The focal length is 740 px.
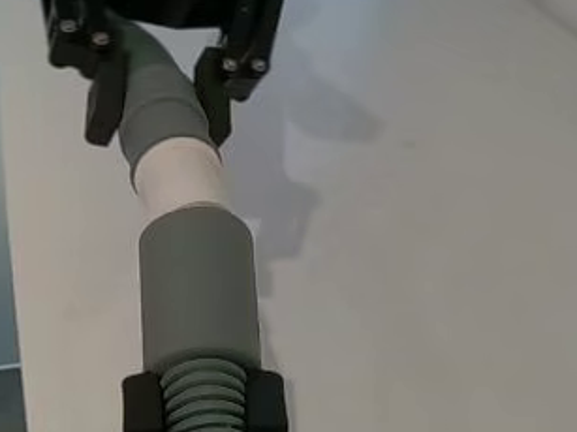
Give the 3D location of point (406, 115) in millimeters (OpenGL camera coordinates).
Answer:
(77, 66, -526)

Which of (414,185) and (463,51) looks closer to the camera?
(414,185)

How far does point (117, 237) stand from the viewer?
409 millimetres

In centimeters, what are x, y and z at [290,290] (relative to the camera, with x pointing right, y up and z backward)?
(0.0, -3.9, -38.7)

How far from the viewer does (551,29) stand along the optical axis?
2.104 feet

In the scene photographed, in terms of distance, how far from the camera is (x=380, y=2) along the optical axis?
2.220ft

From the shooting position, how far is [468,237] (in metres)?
0.42

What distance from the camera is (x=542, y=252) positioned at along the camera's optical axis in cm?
41.6

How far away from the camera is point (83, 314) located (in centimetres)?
36.2

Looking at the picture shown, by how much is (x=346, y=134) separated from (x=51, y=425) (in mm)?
282

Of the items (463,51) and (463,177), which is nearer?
(463,177)

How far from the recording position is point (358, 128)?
1.677 feet

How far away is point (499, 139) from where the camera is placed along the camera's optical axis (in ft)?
1.66

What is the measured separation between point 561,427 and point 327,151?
0.750 feet

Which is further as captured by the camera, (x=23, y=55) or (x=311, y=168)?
(x=23, y=55)

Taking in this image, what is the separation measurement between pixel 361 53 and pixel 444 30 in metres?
0.08

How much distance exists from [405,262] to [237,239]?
232 millimetres

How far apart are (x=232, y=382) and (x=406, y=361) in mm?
203

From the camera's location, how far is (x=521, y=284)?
0.40 m

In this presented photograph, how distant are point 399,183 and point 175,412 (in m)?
0.32

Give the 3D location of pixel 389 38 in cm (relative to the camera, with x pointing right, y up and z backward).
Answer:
(7.7, 13.9, -62.2)
